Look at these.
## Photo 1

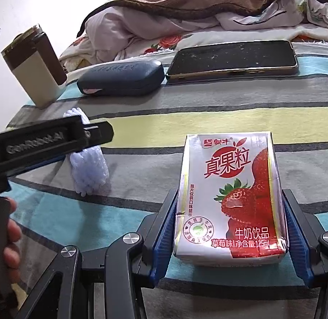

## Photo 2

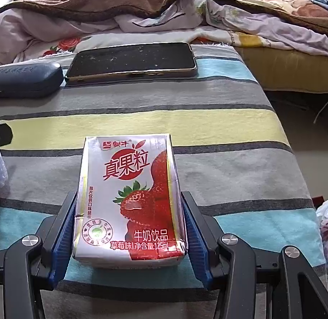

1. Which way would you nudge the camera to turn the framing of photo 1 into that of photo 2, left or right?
Right
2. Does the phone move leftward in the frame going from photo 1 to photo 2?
Yes
